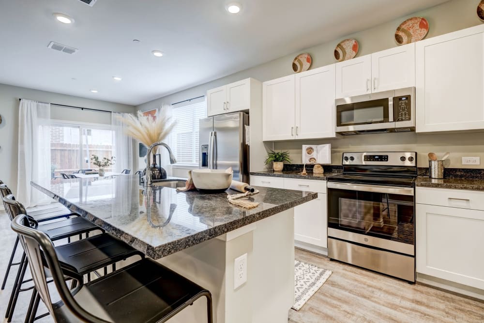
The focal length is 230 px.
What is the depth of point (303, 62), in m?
3.33
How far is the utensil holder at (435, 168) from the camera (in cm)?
228.1
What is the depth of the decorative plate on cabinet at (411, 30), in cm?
248.8
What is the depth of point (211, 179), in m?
1.36
